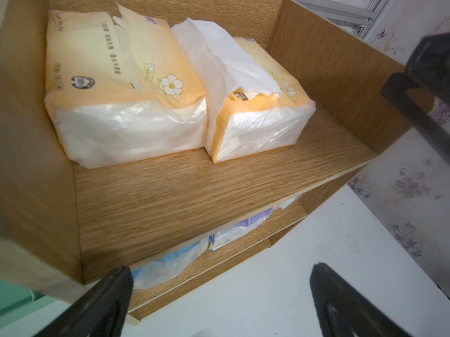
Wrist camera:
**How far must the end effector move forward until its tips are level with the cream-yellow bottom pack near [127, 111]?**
roughly 5.2 cm

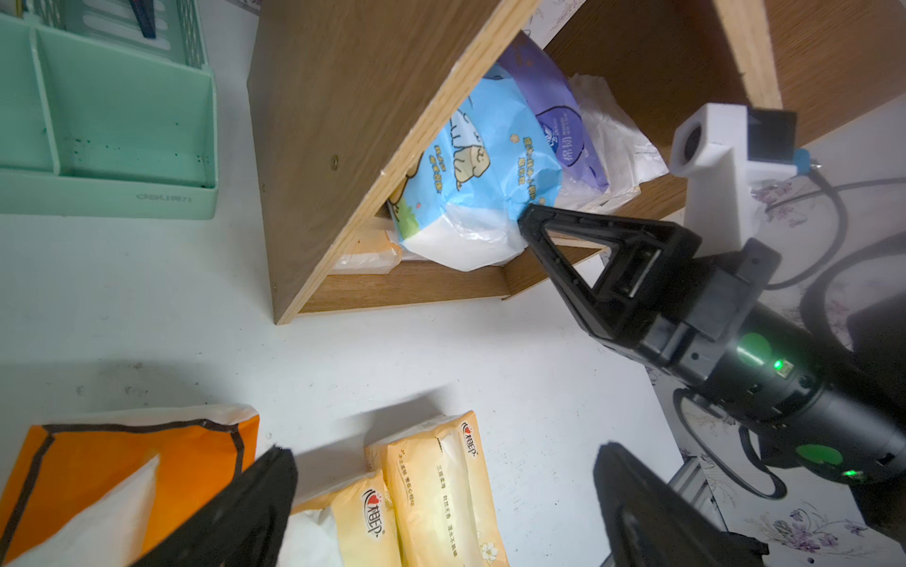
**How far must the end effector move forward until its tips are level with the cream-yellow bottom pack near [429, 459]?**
roughly 10.9 cm

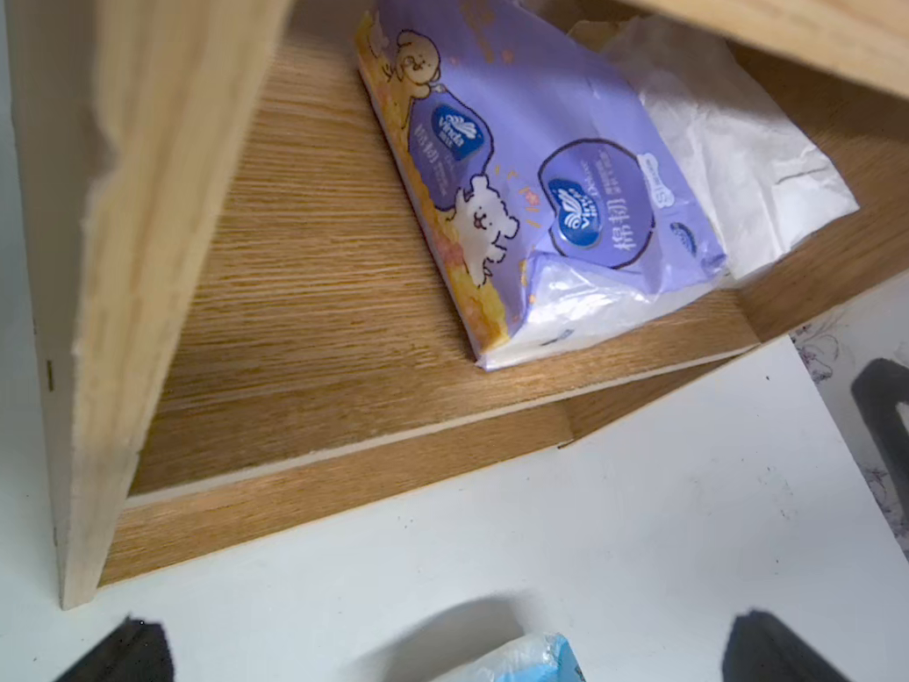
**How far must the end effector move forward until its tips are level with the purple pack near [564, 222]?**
roughly 12.3 cm

